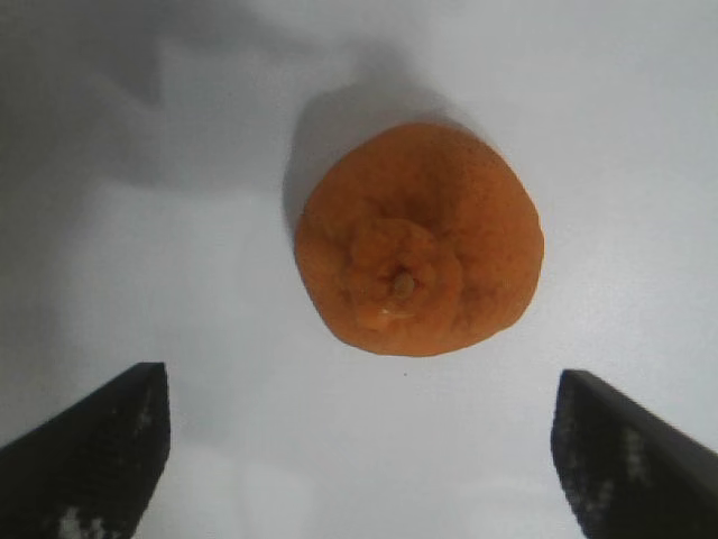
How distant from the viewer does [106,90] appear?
0.14m

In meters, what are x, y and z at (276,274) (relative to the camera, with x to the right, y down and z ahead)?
(-0.023, 0.005, 0.154)

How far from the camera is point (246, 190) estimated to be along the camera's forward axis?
0.15 meters

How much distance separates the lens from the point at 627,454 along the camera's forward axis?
93 millimetres

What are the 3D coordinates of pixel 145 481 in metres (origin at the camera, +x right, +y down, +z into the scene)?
(-0.041, 0.042, 0.108)

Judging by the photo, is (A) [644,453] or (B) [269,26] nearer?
(A) [644,453]

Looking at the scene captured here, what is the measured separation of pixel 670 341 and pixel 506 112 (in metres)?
0.08

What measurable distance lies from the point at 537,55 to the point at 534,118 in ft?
0.05

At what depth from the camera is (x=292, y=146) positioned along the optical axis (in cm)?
14.4

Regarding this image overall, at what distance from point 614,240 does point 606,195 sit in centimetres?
1.2

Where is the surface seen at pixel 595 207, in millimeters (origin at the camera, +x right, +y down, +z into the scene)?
(59, -13, 146)

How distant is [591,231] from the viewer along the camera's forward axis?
0.487 feet

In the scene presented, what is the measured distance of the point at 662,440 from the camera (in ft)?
0.30

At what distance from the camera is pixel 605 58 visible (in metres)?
0.14

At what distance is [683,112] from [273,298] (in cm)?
11.2

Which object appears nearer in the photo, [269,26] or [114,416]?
[114,416]

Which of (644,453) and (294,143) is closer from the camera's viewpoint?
(644,453)

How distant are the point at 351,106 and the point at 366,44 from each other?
0.048 ft

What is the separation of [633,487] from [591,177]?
0.08 m

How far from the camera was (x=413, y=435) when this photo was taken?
0.17 meters

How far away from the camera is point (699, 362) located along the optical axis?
0.16 meters
